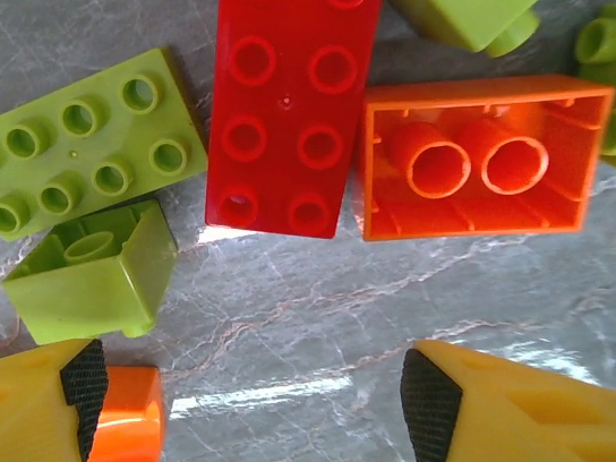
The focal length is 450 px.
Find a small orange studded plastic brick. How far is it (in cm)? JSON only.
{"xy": [469, 155], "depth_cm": 9.8}
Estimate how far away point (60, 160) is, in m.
0.11
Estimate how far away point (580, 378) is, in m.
0.14
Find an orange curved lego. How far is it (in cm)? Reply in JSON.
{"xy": [131, 424], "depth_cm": 14.5}
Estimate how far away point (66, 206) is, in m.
0.12
